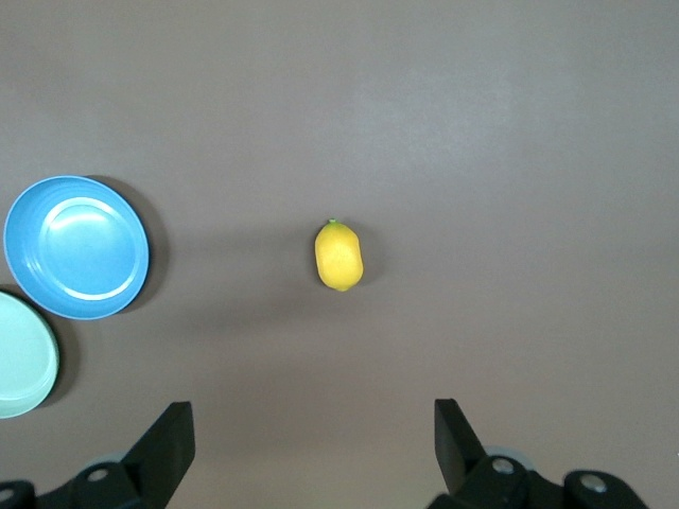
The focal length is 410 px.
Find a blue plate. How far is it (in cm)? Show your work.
Pixel: (76, 244)
Opposite edges: (76, 176), (76, 318)
Span in the image = 318 - 176 = 142 px
Physical span ≈ 19.6 cm
Depth = focal length · physical span / span in the image = 410 · 19.6 / 142 = 56.6 cm
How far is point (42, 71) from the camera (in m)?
0.531
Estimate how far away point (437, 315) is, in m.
0.572
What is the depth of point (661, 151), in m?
0.519
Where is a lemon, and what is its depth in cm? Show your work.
Pixel: (337, 248)
Opposite edges: (332, 218), (344, 291)
Span in the image = √((344 - 332)² + (291 - 218)²) = 74 px
Physical span ≈ 9.4 cm
Depth = focal length · physical span / span in the image = 410 · 9.4 / 74 = 52.1 cm
